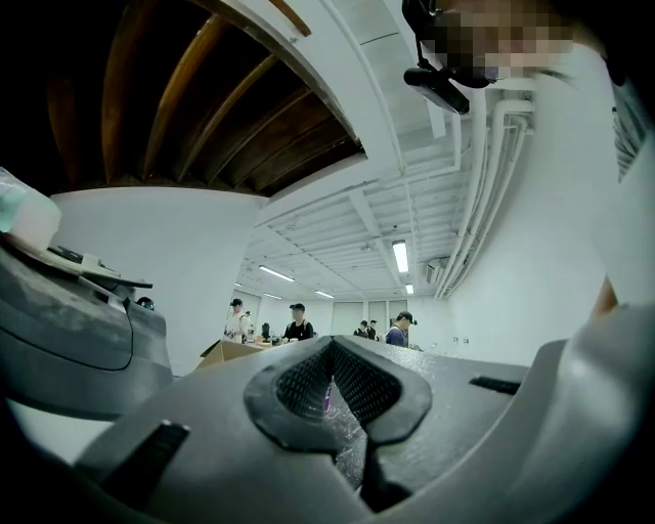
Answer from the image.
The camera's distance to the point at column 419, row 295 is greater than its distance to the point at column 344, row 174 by 3.10m.
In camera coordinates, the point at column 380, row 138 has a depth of 0.94m.
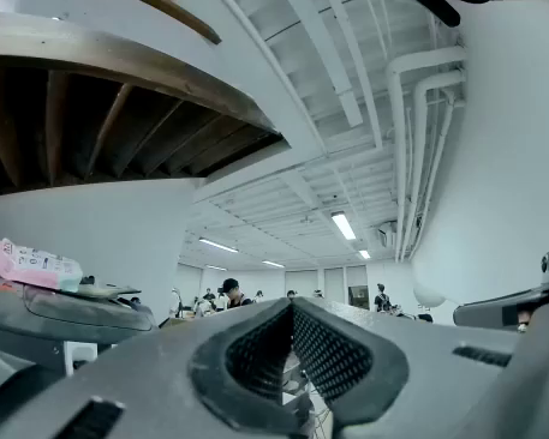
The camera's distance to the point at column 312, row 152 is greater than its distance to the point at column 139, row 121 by 0.73m.
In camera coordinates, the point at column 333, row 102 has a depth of 1.29m.
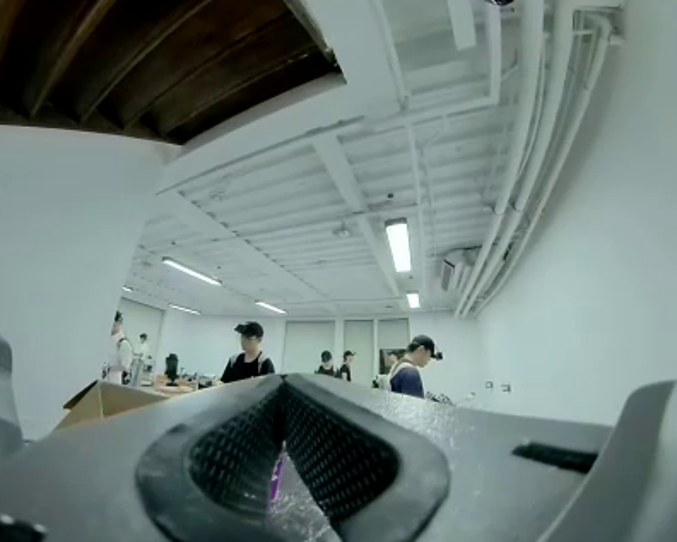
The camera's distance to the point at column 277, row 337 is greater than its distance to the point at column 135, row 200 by 3.78m.
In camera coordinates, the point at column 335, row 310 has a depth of 5.09m.
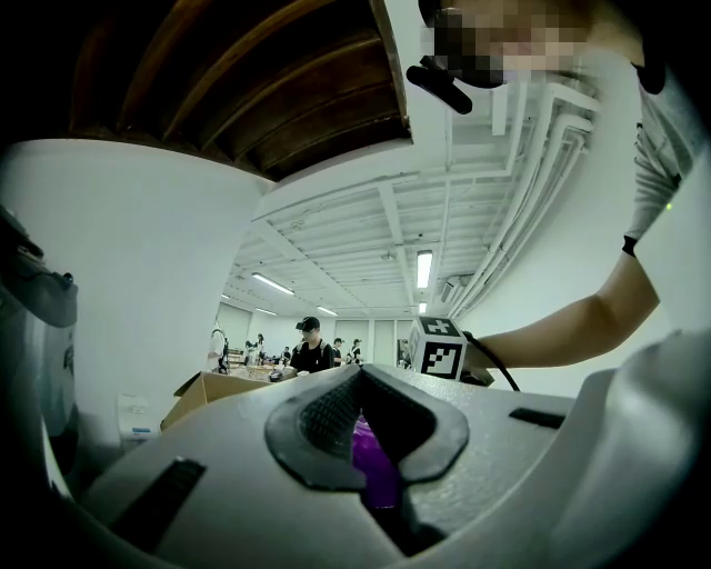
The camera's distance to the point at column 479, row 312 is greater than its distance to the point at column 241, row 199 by 2.19m.
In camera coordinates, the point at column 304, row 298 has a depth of 4.44m.
